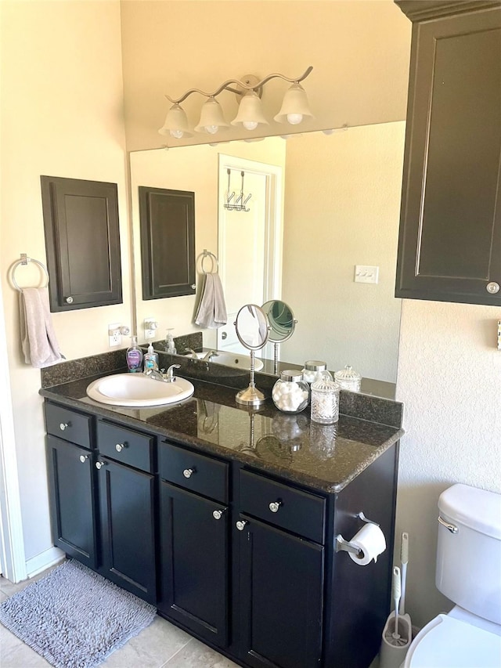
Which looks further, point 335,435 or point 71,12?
point 71,12

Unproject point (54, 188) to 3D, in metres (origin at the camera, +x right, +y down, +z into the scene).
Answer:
(-0.87, -0.64, 2.27)

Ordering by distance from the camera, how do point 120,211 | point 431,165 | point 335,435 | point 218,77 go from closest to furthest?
point 431,165, point 335,435, point 218,77, point 120,211

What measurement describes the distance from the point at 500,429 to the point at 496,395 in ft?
0.37

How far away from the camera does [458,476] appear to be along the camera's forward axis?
1.81 m

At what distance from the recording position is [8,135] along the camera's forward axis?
210 centimetres

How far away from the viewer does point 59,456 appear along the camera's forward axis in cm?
238

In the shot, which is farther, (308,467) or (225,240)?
(225,240)

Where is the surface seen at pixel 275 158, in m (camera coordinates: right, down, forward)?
(0.11, -0.73, 2.14)

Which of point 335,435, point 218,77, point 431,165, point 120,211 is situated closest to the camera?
point 431,165

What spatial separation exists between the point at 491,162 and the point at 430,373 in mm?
753

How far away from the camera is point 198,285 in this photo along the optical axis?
8.24 feet

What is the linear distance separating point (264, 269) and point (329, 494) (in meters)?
1.08

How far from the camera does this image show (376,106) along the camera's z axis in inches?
70.9

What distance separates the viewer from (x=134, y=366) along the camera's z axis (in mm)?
2617

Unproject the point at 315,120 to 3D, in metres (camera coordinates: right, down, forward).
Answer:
(0.25, -0.81, 1.95)

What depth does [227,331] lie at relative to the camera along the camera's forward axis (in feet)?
8.00

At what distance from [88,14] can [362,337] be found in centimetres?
190

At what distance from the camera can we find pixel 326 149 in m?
1.99

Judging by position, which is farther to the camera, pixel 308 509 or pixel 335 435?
pixel 335 435

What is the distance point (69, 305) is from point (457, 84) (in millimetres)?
1806

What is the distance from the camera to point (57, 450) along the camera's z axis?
7.80 ft

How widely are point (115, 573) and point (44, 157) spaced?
184 cm
